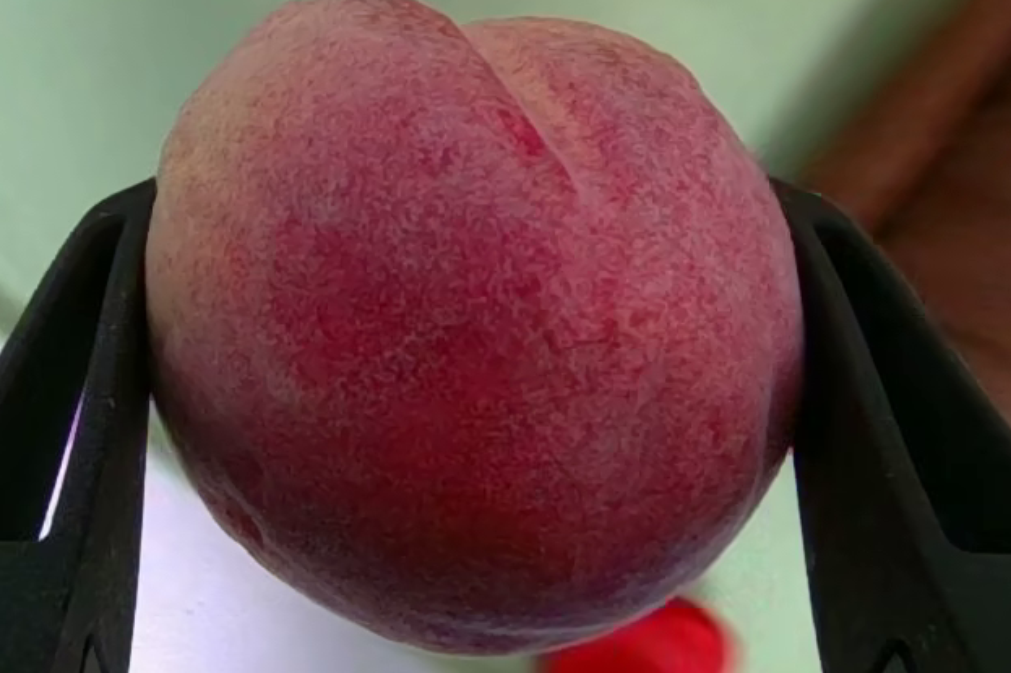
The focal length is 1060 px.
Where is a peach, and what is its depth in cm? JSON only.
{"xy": [473, 292], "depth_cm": 8.6}
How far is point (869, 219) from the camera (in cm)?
23.0
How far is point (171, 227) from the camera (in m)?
0.099
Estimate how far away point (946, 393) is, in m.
0.093
